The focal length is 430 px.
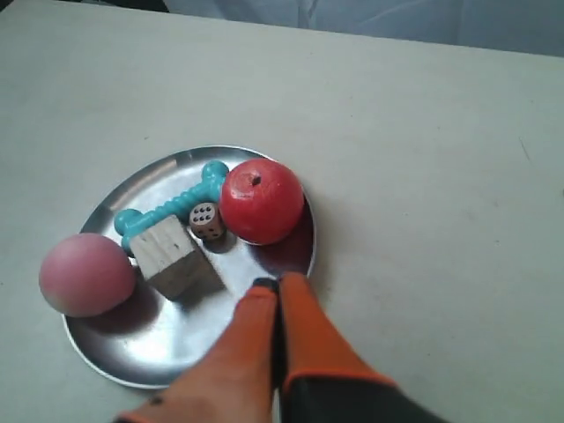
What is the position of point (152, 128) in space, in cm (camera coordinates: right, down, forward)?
(-16.7, -8.6, 56.6)

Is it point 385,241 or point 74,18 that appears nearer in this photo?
point 385,241

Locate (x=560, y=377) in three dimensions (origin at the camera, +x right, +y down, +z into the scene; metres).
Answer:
(0.203, 0.133, 0.316)

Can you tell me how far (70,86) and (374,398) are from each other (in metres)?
0.707

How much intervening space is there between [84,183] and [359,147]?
1.104 feet

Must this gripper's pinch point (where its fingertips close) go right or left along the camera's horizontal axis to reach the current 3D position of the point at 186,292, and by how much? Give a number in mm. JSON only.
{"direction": "left", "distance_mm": 91}

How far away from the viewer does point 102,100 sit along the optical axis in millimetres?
623

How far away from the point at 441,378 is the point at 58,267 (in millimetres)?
329

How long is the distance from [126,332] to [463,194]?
0.344 metres

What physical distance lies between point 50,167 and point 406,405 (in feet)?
1.968

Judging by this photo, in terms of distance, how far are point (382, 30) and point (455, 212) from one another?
42.3cm

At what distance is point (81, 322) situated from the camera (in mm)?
419

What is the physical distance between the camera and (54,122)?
2.035 ft

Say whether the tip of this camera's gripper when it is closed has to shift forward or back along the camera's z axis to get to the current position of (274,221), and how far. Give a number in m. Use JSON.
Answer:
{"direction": "forward", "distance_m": 0.268}

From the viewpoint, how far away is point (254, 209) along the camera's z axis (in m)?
0.380

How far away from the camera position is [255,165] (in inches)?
15.68

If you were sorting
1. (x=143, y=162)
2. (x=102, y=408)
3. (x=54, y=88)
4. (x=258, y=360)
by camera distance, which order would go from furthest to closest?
(x=54, y=88) > (x=143, y=162) > (x=102, y=408) > (x=258, y=360)

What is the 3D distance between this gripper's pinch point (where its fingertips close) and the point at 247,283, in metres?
0.298

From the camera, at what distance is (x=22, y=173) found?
1.884ft

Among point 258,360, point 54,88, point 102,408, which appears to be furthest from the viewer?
point 54,88

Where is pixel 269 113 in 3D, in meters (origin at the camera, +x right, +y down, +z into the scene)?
(-0.014, -0.100, 0.533)

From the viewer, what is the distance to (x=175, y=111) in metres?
0.574

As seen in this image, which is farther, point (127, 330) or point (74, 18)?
point (74, 18)

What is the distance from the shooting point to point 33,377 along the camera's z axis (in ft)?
1.343

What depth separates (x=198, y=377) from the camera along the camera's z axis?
70 millimetres

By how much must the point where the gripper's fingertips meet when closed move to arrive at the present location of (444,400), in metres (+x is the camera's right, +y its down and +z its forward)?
(0.122, 0.121, 0.205)

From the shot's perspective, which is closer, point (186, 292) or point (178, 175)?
point (186, 292)
